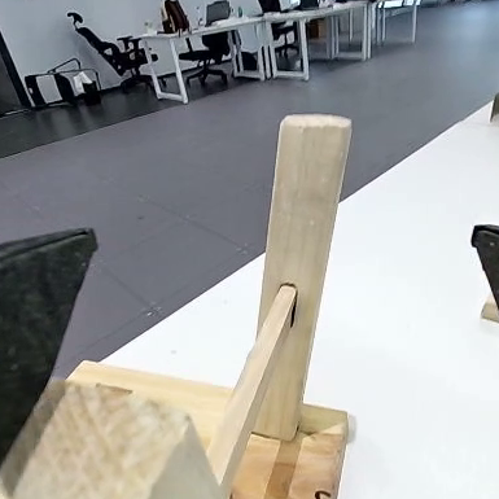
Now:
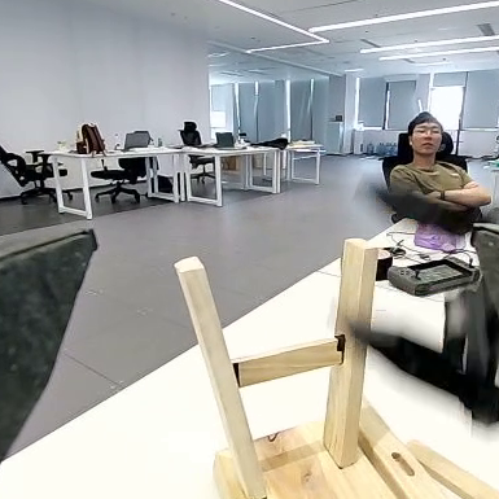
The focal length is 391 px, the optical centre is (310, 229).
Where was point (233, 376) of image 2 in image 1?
moved
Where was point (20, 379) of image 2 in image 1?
on the gripper
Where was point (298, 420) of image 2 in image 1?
hidden
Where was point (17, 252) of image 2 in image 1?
on the gripper
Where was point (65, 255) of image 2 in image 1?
on the gripper
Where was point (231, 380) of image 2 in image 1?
moved
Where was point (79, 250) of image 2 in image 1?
on the gripper
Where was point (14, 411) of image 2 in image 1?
on the gripper
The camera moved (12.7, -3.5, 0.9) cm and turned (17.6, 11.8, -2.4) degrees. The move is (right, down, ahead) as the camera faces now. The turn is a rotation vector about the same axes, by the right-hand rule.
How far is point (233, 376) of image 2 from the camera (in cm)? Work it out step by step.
Match in image 1: it moved, so can't triangulate
Estimated depth ≈ 29.0 cm
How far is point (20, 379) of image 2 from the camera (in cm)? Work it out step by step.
Match in image 1: it moves with the camera, so can't triangulate
Estimated depth ≈ 6.8 cm
